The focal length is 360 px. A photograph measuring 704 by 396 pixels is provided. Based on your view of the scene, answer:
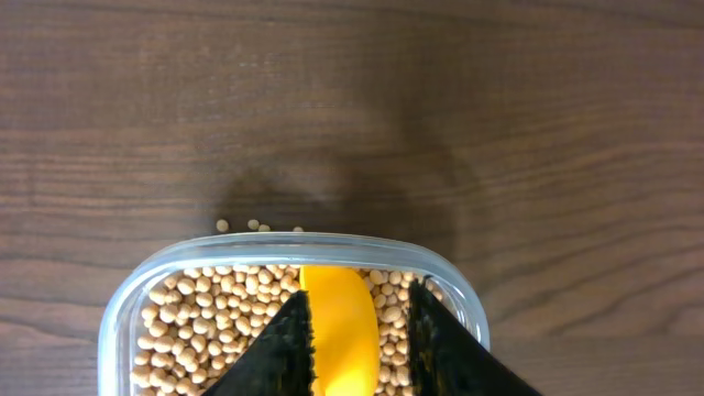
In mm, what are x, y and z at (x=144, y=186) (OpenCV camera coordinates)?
(-120, -6, 209)

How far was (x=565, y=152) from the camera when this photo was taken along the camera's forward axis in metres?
0.216

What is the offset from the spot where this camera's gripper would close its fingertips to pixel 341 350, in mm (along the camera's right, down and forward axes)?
(-3, 26, 45)

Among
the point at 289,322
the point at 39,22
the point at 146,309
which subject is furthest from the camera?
the point at 39,22

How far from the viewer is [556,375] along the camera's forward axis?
0.743ft

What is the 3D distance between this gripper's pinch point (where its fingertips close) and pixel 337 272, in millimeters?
65

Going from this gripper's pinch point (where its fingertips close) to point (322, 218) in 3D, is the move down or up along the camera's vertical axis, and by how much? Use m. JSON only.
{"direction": "up", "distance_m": 0.022}

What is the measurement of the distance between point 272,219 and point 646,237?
23.2 cm

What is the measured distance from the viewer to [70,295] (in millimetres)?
212

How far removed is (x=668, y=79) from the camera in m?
0.215

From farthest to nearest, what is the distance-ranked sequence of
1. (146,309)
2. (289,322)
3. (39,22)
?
(39,22) > (146,309) > (289,322)

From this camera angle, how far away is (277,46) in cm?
20.6

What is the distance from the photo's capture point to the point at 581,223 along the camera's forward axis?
8.63 inches

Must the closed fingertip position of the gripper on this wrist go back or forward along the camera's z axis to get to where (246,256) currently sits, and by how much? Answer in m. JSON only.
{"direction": "forward", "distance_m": 0.049}

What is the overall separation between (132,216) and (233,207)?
0.060 m

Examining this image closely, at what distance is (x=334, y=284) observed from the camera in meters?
0.155

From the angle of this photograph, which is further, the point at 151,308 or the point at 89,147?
the point at 89,147

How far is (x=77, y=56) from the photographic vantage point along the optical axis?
20.3 centimetres

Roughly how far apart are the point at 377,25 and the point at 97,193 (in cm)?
19.1

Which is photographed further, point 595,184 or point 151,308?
point 595,184

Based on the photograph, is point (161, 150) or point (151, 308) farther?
point (161, 150)

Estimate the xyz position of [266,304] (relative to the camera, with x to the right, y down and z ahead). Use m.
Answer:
(-0.039, 0.052, 0.172)

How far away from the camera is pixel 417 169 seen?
8.41 inches

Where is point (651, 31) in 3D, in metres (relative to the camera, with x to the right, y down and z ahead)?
(0.182, -0.099, 0.213)

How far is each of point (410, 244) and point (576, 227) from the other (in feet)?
0.441

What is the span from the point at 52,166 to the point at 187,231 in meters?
0.086

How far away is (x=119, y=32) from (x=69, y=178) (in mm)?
90
